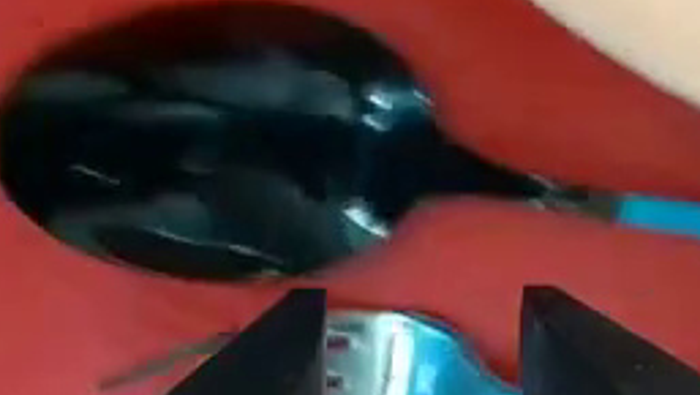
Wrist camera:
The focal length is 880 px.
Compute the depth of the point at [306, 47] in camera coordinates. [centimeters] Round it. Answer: Depth: 13 centimeters.
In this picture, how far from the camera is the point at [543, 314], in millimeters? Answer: That's 98 millimeters.
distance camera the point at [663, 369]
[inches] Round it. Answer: Close to 3 inches.
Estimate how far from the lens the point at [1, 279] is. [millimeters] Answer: It's roughly 136 millimeters from the lens.
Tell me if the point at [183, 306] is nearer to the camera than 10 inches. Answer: yes
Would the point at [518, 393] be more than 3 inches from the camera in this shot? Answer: yes
